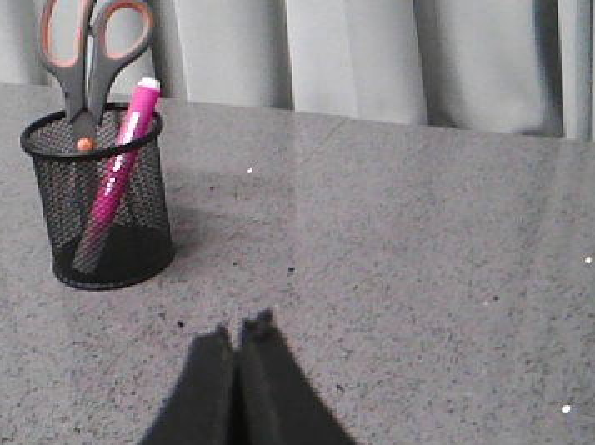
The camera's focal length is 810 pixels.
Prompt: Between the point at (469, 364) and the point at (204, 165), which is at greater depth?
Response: the point at (204, 165)

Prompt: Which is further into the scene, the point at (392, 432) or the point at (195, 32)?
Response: the point at (195, 32)

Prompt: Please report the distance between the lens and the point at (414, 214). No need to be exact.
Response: 585 mm

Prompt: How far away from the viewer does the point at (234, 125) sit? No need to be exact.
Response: 747 mm

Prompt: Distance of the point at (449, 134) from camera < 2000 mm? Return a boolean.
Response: true

